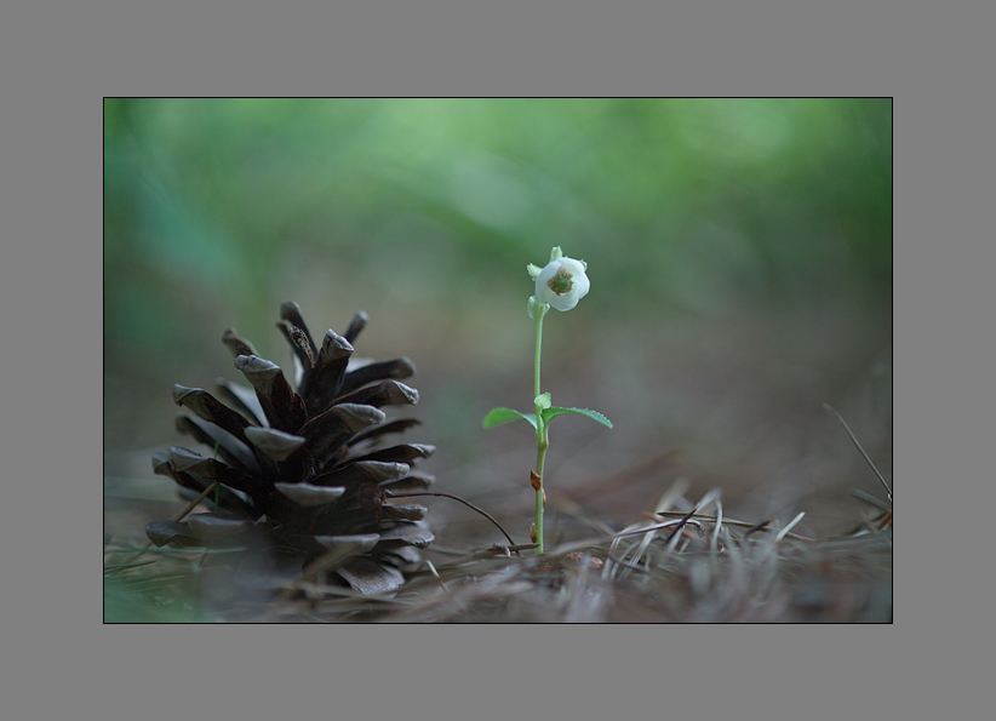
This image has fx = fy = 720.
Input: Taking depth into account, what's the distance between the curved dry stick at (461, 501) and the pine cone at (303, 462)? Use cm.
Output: 3.5 cm.
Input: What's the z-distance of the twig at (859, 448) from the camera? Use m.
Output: 0.164 m.
